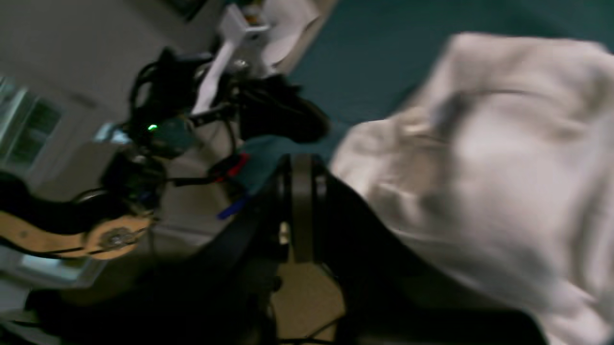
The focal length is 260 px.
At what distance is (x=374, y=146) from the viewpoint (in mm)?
289

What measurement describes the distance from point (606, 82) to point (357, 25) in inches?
13.12

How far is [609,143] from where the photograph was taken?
0.545 ft

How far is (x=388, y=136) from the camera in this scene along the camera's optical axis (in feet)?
0.93

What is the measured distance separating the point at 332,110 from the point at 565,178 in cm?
27.5

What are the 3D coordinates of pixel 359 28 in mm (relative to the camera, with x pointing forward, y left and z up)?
(419, -83, 230)

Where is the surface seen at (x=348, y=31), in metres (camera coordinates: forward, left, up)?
(0.434, -0.069, 0.233)

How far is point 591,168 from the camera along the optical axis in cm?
16.8

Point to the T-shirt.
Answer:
[479,167]

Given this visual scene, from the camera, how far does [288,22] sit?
56.9 centimetres

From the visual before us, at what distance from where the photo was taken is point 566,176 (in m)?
0.17

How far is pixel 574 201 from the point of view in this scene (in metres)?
0.17

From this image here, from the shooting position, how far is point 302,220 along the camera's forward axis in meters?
0.09
